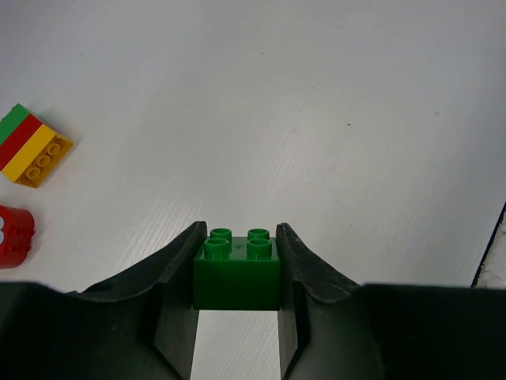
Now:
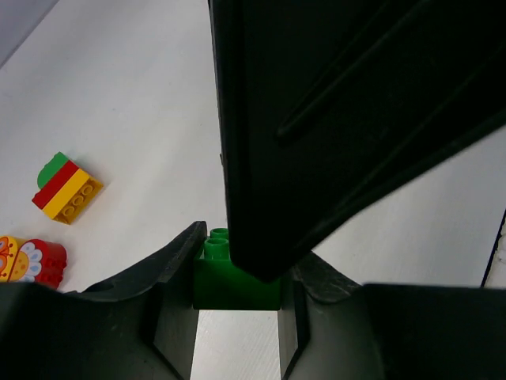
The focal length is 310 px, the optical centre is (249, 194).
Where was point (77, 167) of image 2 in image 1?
[40, 122]
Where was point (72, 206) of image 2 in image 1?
[37, 167]
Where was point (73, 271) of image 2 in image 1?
[43, 239]
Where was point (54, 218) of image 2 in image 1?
[17, 180]
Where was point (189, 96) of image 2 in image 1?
[170, 43]
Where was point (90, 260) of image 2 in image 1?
[61, 227]
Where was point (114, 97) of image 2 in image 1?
[82, 41]
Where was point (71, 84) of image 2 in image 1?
[29, 22]
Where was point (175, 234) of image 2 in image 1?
[156, 201]
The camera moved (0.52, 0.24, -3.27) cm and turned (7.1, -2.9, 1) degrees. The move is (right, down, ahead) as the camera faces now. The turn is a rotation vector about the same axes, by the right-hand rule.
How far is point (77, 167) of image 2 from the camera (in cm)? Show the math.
Match in image 1: (40, 122)
Lens distortion: small
With the camera's turn undone = (40, 122) rotated by (-7.1, 2.9, -1) degrees = (65, 166)
Parallax in x = 65 - 77 = -12 px
Pixels from centre = 65 - 249 = -184 px
Depth = (focal length * move right - pixels from centre * move ahead) / parallax = (310 * 0.52 - (-184) * (-3.27)) / (-12) = (161.2 - 601.68) / (-12) = -440.48 / (-12) = 36.7 cm
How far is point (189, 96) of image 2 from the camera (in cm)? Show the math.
Match in image 1: (170, 43)
Lens distortion: small
With the camera's turn undone = (170, 43) rotated by (-7.1, 2.9, -1) degrees = (188, 91)
Parallax in y = 91 - 96 = -5 px, too small to triangulate
Depth by eye ~ 41.2 cm
